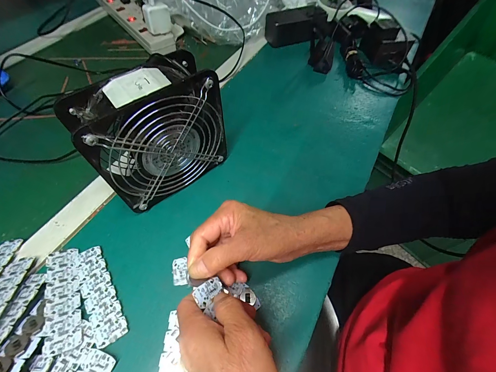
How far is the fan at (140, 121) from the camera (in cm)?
28.3
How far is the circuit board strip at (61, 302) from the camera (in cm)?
25.2
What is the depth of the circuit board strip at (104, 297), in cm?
26.0
